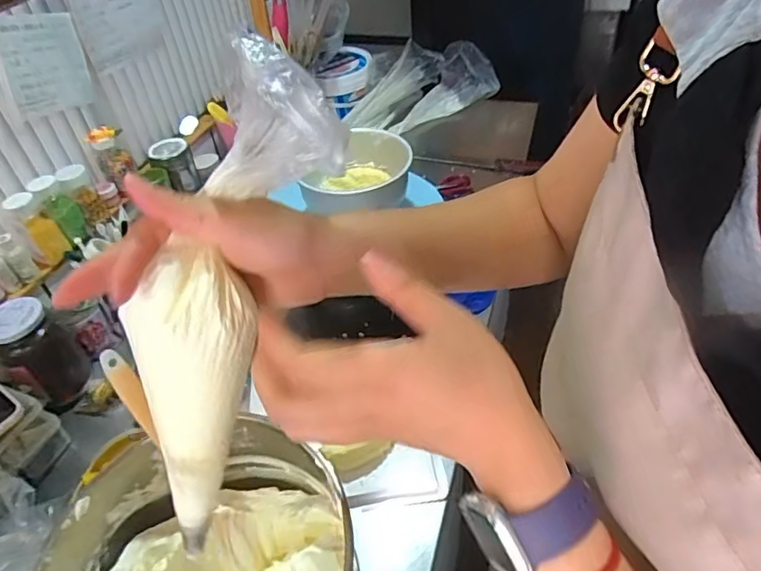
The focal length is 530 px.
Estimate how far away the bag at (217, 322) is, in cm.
30.3
